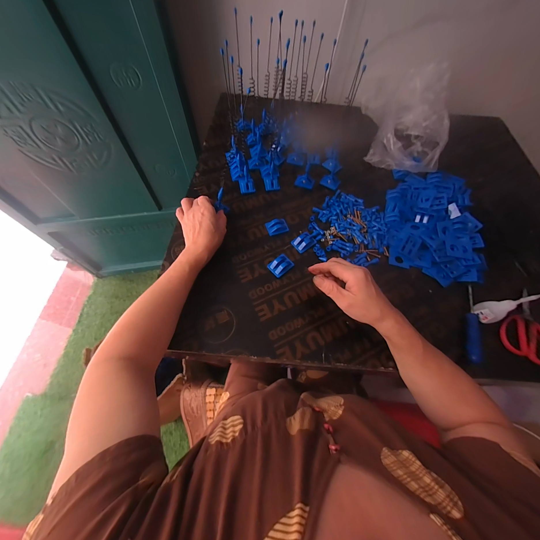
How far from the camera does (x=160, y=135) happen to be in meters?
0.710

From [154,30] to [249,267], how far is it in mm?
568

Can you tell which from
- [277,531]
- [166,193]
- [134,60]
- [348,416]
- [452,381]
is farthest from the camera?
[166,193]

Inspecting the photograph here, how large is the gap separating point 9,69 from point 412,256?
98.8cm

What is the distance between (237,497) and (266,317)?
244 millimetres

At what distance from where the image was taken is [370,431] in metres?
0.248

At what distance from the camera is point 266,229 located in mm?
489

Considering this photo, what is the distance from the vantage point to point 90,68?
54.8cm

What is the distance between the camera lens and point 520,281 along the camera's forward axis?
0.438m

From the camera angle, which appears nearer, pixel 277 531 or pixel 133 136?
pixel 277 531

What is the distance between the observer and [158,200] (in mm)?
907

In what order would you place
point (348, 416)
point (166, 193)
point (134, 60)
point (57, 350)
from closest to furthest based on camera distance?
point (348, 416) → point (134, 60) → point (166, 193) → point (57, 350)

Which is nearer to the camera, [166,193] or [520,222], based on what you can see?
[520,222]

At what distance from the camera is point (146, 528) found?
0.149 metres

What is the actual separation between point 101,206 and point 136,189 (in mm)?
193

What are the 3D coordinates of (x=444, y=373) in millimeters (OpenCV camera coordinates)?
(242, 143, 314)

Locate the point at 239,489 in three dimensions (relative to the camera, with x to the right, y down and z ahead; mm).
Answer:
(-24, 171, 178)

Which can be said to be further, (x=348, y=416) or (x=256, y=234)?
(x=256, y=234)

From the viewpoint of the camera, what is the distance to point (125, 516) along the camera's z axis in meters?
0.149

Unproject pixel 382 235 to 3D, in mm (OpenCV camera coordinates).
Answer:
(238, -72, 482)

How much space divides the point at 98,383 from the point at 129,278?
3.896 ft

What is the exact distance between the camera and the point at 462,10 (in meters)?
0.560

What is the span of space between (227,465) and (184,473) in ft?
0.116
